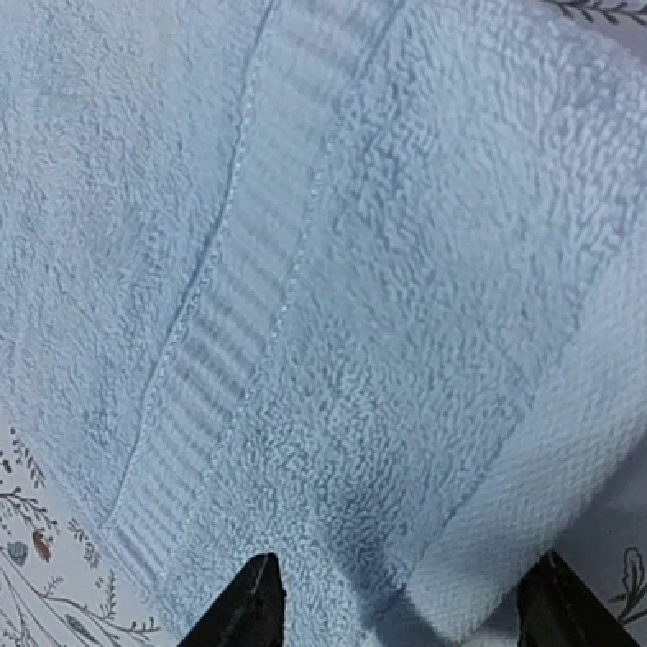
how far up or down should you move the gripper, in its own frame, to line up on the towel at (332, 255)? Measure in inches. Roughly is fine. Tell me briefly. It's 2 inches up.
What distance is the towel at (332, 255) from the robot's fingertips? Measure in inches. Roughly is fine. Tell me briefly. Roughly 2 inches.
